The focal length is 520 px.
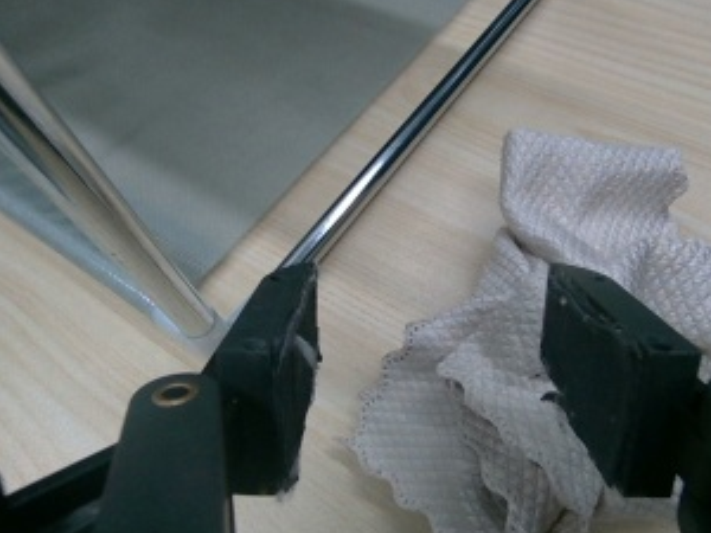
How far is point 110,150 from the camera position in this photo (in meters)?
0.226

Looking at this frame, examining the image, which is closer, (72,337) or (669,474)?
(669,474)

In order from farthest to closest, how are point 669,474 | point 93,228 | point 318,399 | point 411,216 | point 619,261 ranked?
1. point 411,216
2. point 318,399
3. point 619,261
4. point 93,228
5. point 669,474

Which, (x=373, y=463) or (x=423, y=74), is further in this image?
(x=423, y=74)

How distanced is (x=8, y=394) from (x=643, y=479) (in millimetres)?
184

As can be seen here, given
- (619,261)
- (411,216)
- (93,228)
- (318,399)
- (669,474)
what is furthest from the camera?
(411,216)

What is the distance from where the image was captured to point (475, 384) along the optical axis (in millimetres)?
122

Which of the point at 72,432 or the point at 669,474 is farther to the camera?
the point at 72,432

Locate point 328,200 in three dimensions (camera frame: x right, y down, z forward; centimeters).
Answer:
(-1.0, -2.6, 20.1)

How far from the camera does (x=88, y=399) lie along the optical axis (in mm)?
168

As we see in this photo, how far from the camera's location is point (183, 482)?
5.3cm

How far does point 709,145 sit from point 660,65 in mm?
50

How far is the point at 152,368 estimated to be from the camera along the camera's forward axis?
171mm

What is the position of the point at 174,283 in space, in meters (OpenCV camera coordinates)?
(-0.044, 0.004, 0.127)

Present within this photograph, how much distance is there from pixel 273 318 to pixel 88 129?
0.199 m

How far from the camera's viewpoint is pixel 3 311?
0.189 metres

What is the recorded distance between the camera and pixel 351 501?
5.67 inches

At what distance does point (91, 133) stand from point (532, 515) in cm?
22.8

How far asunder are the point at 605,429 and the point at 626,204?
0.098 meters

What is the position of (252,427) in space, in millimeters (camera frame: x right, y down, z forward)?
(-14, 22, 72)

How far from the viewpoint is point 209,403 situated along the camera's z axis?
66 mm

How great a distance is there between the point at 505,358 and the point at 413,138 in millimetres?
118

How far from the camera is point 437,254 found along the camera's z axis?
18.3cm
